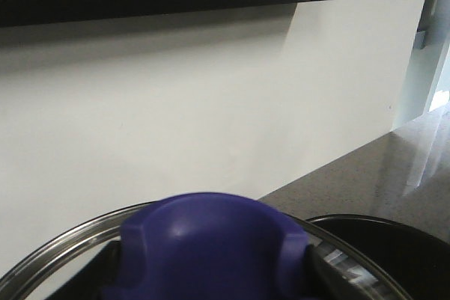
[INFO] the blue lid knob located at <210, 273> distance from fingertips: 0.8 centimeters
